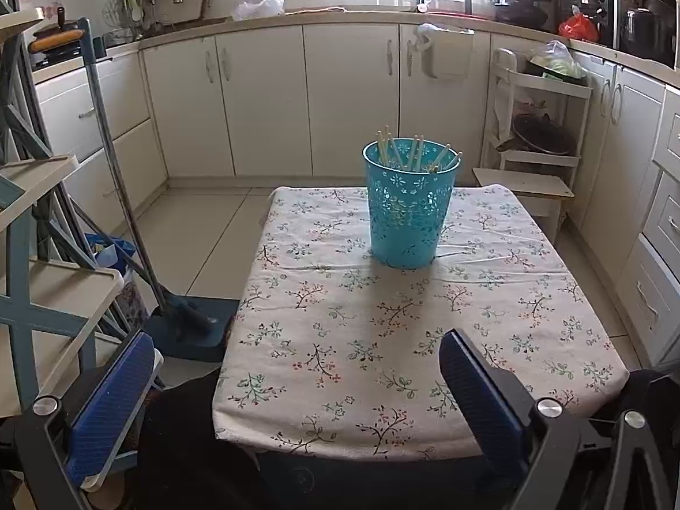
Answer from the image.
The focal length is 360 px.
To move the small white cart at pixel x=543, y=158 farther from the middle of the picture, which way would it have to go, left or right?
right

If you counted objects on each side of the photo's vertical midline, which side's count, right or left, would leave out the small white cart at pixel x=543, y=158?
left

